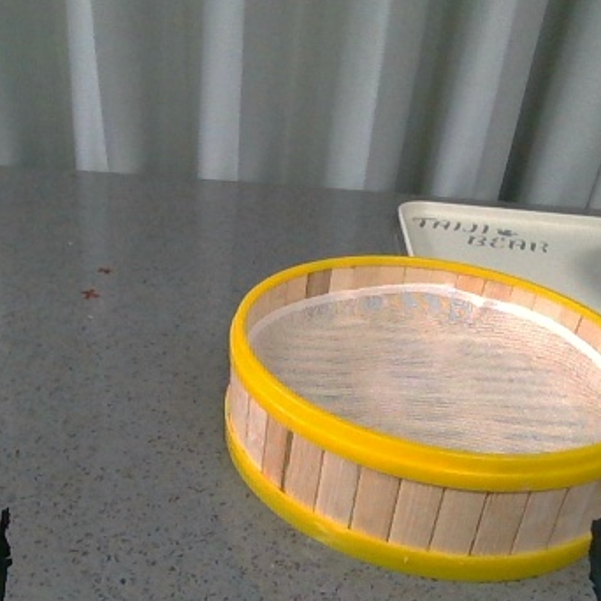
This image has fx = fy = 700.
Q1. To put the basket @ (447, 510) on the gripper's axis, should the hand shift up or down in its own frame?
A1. Down.

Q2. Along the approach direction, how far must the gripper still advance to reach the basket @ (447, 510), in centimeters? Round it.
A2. Around 15cm.

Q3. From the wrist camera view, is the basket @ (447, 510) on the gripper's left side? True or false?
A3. False.

